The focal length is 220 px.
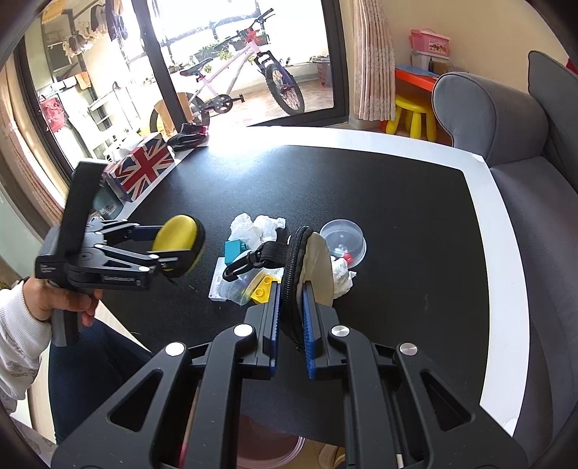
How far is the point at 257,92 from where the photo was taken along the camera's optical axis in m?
1.45

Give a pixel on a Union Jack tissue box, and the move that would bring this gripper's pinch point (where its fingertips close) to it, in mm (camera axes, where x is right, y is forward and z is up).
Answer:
[139, 170], offset (-354, 296, 188)

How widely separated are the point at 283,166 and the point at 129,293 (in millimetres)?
343

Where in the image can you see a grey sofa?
[523,162]

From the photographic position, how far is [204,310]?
0.779ft

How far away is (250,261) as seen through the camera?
6.21 inches

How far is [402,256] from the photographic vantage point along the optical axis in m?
0.24

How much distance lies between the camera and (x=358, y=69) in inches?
38.58

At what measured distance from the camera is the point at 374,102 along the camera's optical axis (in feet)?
3.49

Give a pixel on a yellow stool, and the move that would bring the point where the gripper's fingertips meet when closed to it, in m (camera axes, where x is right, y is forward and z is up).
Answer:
(414, 115), offset (0.715, 0.857, 0.714)

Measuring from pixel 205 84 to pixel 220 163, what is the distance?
131.5 centimetres

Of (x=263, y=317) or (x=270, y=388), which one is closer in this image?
(x=263, y=317)

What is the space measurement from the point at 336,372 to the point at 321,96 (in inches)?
91.18

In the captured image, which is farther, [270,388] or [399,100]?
[399,100]

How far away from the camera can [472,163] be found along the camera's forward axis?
0.33 metres

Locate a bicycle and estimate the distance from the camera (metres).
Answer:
[223,104], 1.363 metres

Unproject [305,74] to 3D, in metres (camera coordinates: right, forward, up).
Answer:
(0.202, 2.156, 1.910)

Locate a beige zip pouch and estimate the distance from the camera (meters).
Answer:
(310, 274), 0.132 meters

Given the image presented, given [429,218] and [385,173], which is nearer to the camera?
[429,218]

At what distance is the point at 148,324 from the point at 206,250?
0.14m

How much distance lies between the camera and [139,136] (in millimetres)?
441

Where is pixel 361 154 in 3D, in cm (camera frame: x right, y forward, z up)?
(13.7, 38.3, 14.9)
